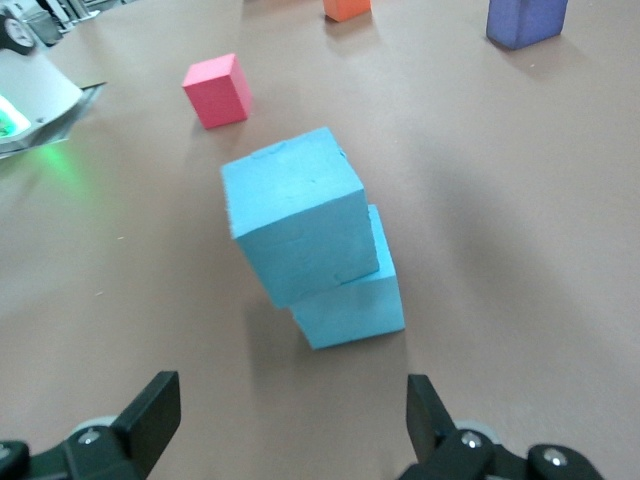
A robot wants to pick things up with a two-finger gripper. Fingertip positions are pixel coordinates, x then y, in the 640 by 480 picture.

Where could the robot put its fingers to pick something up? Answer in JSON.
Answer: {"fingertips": [[227, 241], [378, 195]]}

